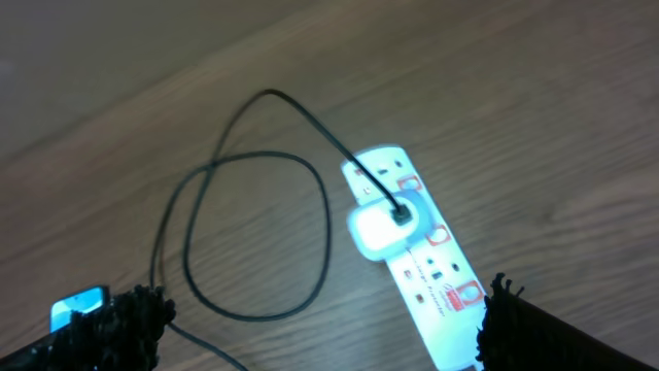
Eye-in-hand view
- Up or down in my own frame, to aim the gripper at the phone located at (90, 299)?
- down
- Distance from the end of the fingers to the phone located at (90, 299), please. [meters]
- 0.413 m
